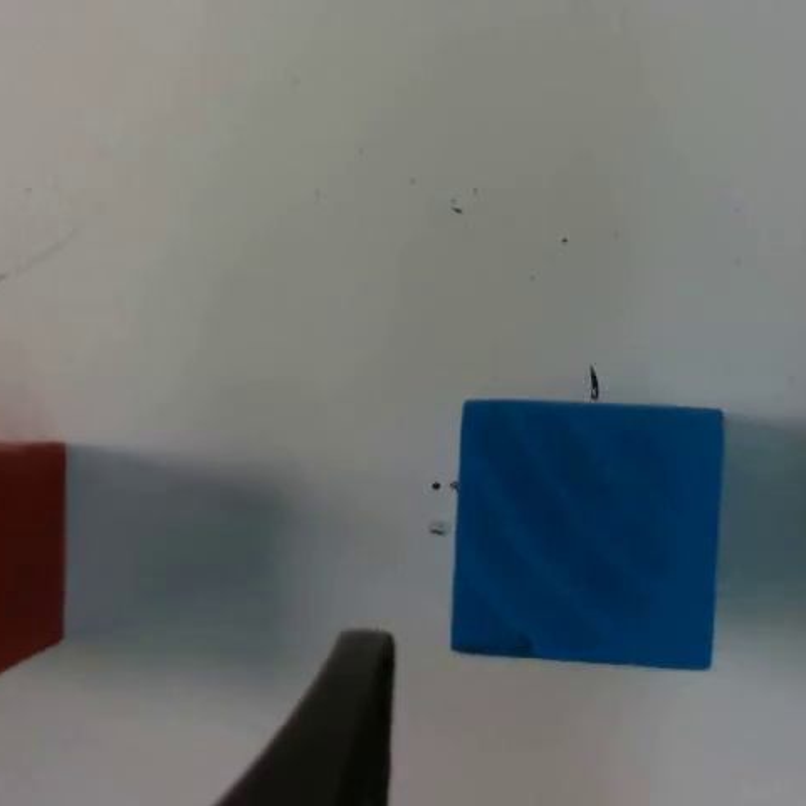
Give the depth of the blue cube relative to the camera. Measure in cm. Format: JSON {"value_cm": 19.0}
How wide must the gripper open to fit around the blue cube? Measure in cm. Format: JSON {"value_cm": 4.8}
